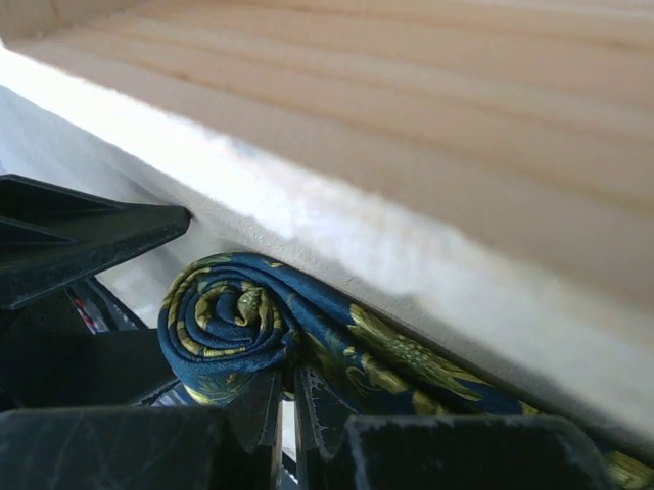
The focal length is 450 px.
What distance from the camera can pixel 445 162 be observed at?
0.083 ft

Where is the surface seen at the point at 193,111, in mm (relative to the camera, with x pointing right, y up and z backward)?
(-10, 10, -32)

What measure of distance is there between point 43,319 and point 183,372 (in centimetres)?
9.6

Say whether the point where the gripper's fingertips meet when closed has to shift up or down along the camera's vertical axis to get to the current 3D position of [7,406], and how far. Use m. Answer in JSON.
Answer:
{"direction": "down", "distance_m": 0.031}

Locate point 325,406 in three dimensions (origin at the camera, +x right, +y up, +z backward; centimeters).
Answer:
(0.0, -3.3, -9.1)

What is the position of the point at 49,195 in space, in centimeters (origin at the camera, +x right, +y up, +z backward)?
(-10.5, 1.9, -16.0)

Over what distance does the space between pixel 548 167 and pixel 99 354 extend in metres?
0.22

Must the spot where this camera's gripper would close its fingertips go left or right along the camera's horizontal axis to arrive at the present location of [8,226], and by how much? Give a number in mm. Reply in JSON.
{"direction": "left", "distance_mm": 99}

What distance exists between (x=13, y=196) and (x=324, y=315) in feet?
0.44

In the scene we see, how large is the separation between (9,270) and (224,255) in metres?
0.07

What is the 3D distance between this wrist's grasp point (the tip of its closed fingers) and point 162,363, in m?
0.08

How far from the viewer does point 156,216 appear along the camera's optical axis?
0.525 feet

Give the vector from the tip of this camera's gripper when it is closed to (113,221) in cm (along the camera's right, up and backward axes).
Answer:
(-6.6, 4.7, -1.2)

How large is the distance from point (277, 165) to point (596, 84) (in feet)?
0.07

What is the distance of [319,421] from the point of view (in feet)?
0.27

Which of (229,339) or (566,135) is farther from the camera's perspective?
(229,339)

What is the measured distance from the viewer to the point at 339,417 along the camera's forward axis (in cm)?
8.7

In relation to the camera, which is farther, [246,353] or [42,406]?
[42,406]

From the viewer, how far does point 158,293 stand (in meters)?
0.26

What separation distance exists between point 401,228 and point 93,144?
213 mm

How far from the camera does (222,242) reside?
0.529 ft

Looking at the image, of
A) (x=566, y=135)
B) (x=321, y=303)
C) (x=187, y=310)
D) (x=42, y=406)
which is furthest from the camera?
(x=42, y=406)

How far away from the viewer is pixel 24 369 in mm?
179

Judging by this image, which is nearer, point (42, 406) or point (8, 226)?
point (8, 226)

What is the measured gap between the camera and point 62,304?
20.1 cm

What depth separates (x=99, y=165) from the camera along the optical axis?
210mm

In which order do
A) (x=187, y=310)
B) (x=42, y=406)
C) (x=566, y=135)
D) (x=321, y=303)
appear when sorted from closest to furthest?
(x=566, y=135) < (x=321, y=303) < (x=187, y=310) < (x=42, y=406)
